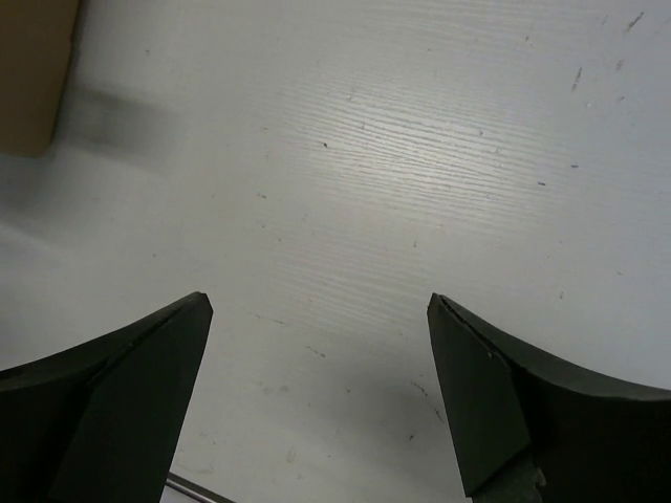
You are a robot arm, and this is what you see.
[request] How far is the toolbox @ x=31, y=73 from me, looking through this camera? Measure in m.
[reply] 0.324 m
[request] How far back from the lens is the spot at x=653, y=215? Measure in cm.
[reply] 25.0 cm
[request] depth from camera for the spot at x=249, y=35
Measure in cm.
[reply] 31.7 cm
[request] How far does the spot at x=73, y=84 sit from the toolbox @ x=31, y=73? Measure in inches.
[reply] 1.6 in
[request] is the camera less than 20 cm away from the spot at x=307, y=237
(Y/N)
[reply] N
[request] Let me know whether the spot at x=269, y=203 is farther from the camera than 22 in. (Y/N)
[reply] N
